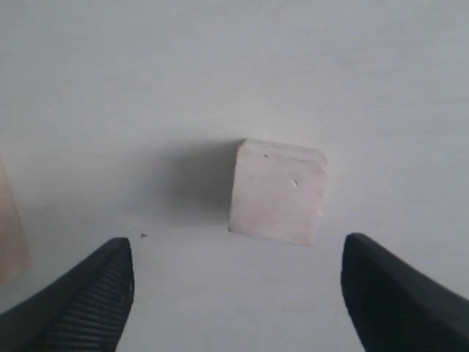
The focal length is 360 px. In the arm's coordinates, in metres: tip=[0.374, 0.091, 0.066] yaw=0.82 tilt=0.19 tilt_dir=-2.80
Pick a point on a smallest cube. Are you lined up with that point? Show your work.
Smallest cube: at (279, 177)
Where the gripper would land: (252, 210)
Offset right in the picture ~ 0.010 m
Offset up in the picture ~ 0.017 m
Picture right, in the arm's axes = (cos(yaw), sin(yaw)) = (cos(0.82), sin(0.82)) = (0.682, 0.731)
Picture up, in the arm's axes = (-sin(yaw), cos(yaw)) = (-0.731, 0.682)
Move = offset right * picture right + offset up * picture up = 0.010 * (0.682, 0.731) + 0.017 * (-0.731, 0.682) = (-0.006, 0.019) m
New position = tip + move = (0.374, 0.091) + (-0.006, 0.019) = (0.368, 0.110) m
Distance to move = sqrt((-0.006)**2 + 0.019**2) = 0.01992 m
Lined up (within 0.02 m)? 0.01992 < 0.02, so yes
